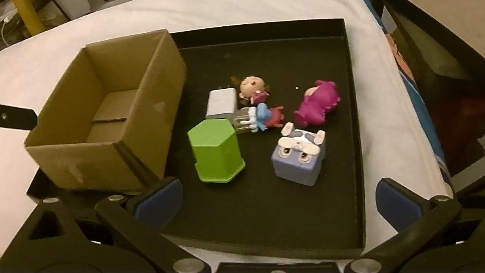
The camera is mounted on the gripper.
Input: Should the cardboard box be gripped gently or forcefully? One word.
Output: Gently
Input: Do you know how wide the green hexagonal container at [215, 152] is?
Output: Approximately 4.7 centimetres.
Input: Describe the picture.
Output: A black tray on a white cloth holds an open cardboard box, a green hexagonal object, a blue block-like toy with a face, a small white block and several small toy figures, with gripper parts visible at the edges.
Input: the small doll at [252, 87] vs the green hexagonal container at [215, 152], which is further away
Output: I think the small doll.
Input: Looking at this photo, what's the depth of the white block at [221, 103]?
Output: Estimated at 37.4 centimetres.
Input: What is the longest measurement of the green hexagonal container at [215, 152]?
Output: close to 7.0 centimetres
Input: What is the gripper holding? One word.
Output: Nothing
